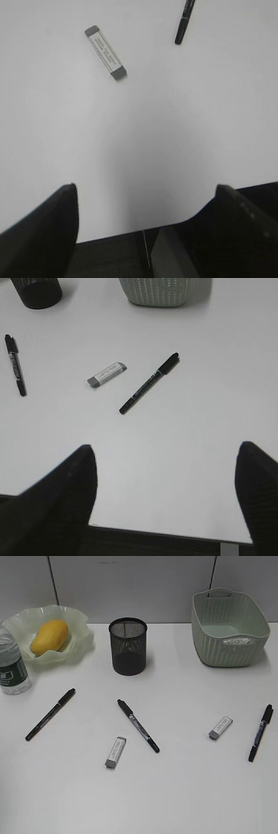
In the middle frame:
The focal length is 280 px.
the basket at (x=154, y=290) horizontal side vs hand = left
the basket at (x=154, y=290) camera distance = 49.8 cm
